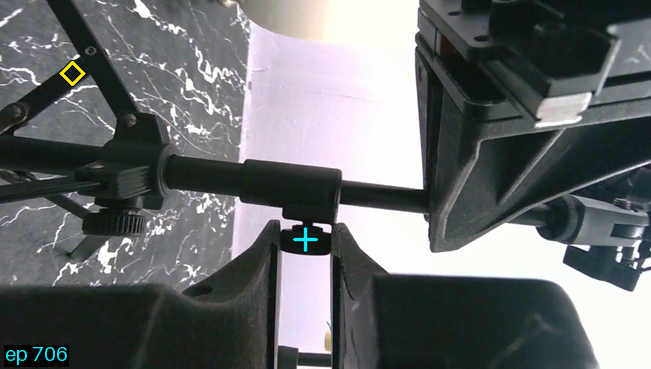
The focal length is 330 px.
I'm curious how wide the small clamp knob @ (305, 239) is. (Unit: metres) 0.018
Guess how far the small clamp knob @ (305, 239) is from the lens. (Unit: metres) 0.119
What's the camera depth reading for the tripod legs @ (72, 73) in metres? 0.135
